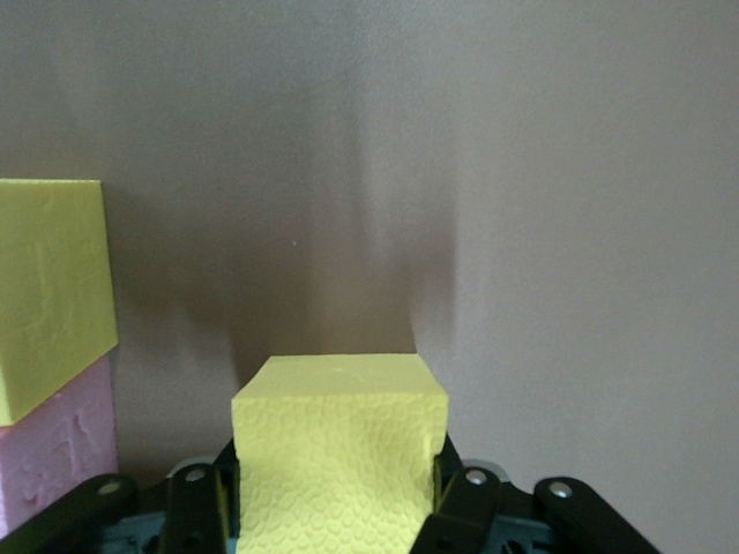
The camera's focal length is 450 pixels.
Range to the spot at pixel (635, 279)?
~7.3 inches
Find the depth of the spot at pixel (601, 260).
~7.2 inches
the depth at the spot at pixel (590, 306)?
~7.3 inches
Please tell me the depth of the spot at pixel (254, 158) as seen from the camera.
~6.4 inches
